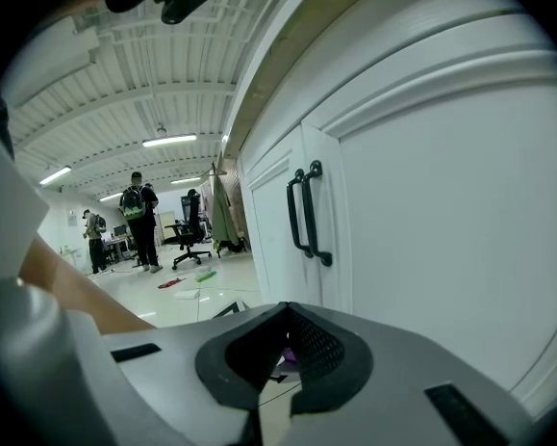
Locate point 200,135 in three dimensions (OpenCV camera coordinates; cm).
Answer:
(-198.9, -223.5, 321.8)

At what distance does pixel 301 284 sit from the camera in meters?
0.24

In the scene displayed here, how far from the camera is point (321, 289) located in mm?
190

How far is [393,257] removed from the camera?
0.10m

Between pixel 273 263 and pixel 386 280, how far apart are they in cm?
26.7

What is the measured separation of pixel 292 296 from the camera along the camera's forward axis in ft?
0.92

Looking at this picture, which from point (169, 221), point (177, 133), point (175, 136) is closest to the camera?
point (175, 136)

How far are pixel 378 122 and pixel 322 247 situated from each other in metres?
0.14

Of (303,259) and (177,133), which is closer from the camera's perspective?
(303,259)

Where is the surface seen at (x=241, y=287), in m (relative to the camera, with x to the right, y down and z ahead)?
(-0.309, 0.531, 1.129)

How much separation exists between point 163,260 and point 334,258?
11.086 ft

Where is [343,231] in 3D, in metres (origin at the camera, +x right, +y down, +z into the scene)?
(0.068, 0.009, 0.143)

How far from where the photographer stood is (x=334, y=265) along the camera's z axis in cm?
16.0

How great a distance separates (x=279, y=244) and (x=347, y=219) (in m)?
0.18

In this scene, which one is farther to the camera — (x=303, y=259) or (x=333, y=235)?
(x=303, y=259)

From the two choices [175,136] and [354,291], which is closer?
[354,291]

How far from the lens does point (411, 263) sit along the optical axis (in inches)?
3.37

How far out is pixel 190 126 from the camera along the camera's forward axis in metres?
2.80

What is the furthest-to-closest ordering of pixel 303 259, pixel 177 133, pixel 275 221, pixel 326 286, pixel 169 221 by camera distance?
pixel 169 221 > pixel 177 133 > pixel 275 221 > pixel 303 259 > pixel 326 286

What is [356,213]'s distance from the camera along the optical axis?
128 millimetres

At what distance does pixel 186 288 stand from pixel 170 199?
519.3 cm

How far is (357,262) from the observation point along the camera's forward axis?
0.440 ft

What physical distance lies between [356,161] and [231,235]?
210.9cm
